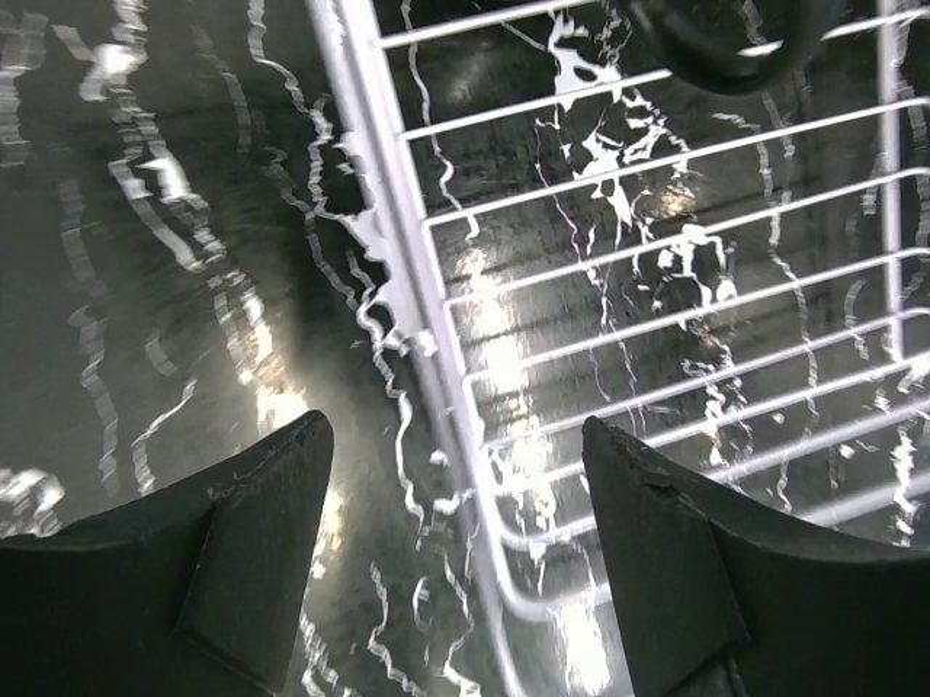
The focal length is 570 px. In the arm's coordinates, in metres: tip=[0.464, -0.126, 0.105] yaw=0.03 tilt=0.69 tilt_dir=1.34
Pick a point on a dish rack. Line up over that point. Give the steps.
Dish rack: at (430, 312)
Spot straight below the gripper: (418, 357)
Gap right in the picture ≈ 0.006 m
Gap up in the picture ≈ 0.019 m
Picture right, in the arm's axes = (cos(yaw), sin(yaw)) = (cos(0.03), sin(0.03)) = (1.000, 0.030)
Picture up, in the arm's axes = (-sin(yaw), cos(yaw)) = (-0.030, 1.000)
Move = gap right * picture right + gap up * picture up = 0.006 * (1.000, 0.030) + 0.019 * (-0.030, 1.000) = (0.005, 0.019) m
Target = tip + move = (0.464, -0.126) + (0.005, 0.019) = (0.469, -0.107) m
Length of the move = sqrt(0.005^2 + 0.019^2) = 0.01965 m
Already lined up (within 0.02 m)? 0.01965 < 0.02, so yes
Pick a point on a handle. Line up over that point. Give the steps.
Handle: at (689, 51)
Spot straight below the gripper: (418, 357)
Gap right in the picture ≈ 0.075 m
Gap up in the picture ≈ 0.105 m
Picture right, in the arm's axes = (cos(yaw), sin(yaw)) = (cos(0.03), sin(0.03)) = (1.000, 0.030)
Picture up, in the arm's axes = (-sin(yaw), cos(yaw)) = (-0.030, 1.000)
Move = gap right * picture right + gap up * picture up = 0.075 * (1.000, 0.030) + 0.105 * (-0.030, 1.000) = (0.072, 0.107) m
Target = tip + move = (0.464, -0.126) + (0.072, 0.107) = (0.536, -0.019) m
Length of the move = sqrt(0.072^2 + 0.107^2) = 0.129 m
Already lined up (within 0.02 m)? 0.129 >= 0.02, so no
